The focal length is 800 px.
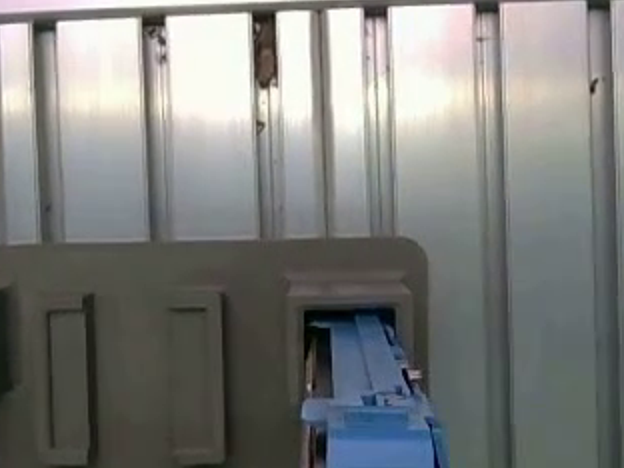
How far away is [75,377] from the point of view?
277mm

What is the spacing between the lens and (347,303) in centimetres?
24.5

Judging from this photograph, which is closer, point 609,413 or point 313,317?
point 313,317

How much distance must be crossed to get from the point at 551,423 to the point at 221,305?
0.13 m

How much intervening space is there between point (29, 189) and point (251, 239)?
0.272ft

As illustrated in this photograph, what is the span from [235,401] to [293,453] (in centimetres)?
2.8

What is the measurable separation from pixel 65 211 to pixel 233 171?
63 millimetres

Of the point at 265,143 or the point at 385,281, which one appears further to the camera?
the point at 265,143

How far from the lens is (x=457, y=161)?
0.28 metres

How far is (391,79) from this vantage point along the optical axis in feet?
0.93

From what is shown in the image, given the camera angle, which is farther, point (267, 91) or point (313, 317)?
point (267, 91)

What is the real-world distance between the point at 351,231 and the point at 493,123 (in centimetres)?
6.5

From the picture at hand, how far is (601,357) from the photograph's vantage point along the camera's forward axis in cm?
29.0

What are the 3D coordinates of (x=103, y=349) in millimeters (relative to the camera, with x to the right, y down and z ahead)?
(-74, 41, 282)

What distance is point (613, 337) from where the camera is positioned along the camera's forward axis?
289mm

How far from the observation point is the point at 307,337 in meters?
0.25

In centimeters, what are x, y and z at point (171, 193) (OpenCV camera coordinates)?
(-5.1, -1.5, 28.8)

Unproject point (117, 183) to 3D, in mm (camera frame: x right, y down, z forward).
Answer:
(-71, -19, 288)

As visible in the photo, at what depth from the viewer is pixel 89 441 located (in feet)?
0.91

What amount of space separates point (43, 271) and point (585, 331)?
196 millimetres

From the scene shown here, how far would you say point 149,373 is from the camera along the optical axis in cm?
28.2
